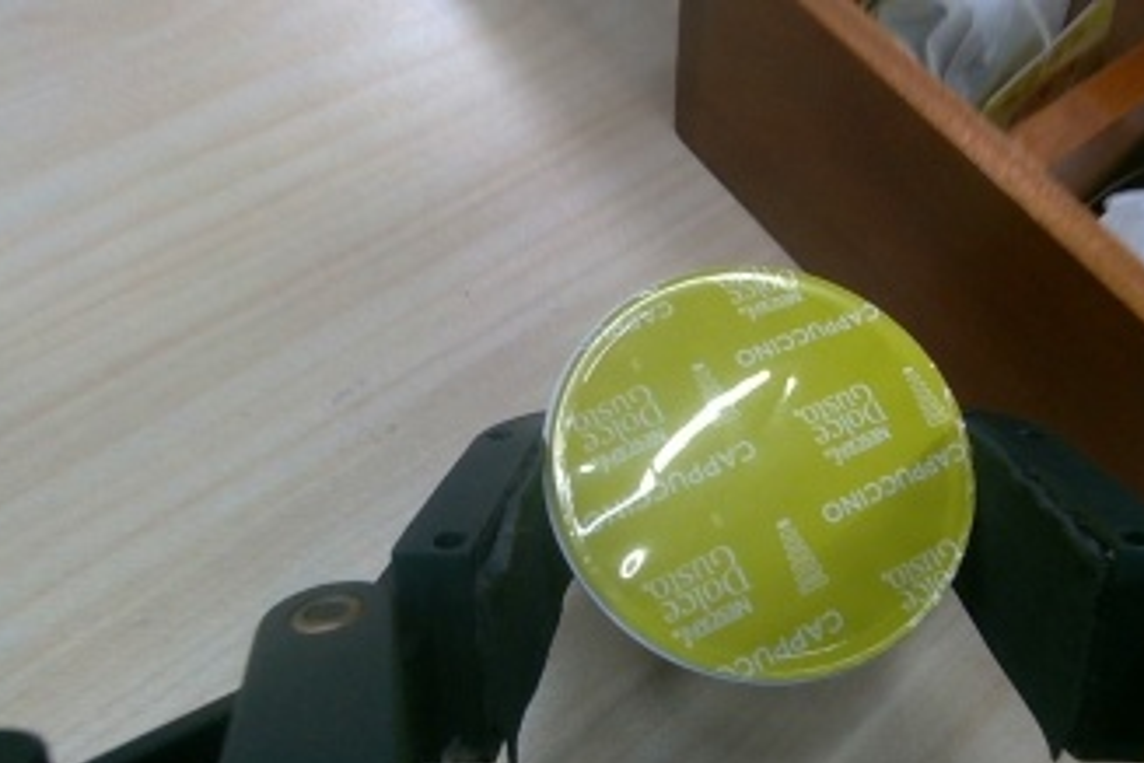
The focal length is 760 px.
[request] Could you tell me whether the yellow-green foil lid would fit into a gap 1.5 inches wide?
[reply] No.
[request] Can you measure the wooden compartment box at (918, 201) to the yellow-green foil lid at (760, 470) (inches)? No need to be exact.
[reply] Approx. 2 inches.
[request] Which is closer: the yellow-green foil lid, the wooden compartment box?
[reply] The yellow-green foil lid.
